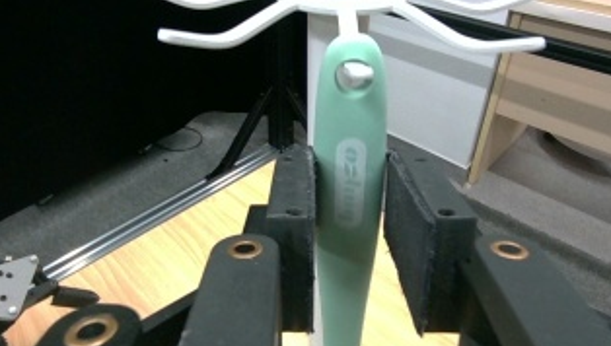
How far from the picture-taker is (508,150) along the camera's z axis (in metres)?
1.825

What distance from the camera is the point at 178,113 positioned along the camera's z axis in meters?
1.675

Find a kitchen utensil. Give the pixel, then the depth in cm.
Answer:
(351,127), 8.7 cm

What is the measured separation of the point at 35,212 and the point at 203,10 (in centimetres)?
92.9

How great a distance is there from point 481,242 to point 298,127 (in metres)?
1.891

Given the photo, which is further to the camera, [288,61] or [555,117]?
[288,61]

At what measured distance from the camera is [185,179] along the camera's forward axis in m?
1.664

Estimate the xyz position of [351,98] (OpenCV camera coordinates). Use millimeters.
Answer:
(9, -15, 85)

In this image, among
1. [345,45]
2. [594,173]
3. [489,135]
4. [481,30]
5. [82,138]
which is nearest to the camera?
[345,45]

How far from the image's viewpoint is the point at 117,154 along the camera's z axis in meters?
1.557

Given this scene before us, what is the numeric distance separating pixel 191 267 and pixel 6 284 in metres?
0.238

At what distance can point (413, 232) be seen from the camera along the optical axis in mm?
79

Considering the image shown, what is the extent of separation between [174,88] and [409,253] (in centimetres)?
164.3

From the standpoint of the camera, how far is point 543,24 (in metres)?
1.183

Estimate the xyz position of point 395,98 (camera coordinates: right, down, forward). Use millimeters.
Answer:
(362, -300, 1671)

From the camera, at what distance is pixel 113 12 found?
51.09 inches

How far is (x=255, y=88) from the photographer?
192.8cm
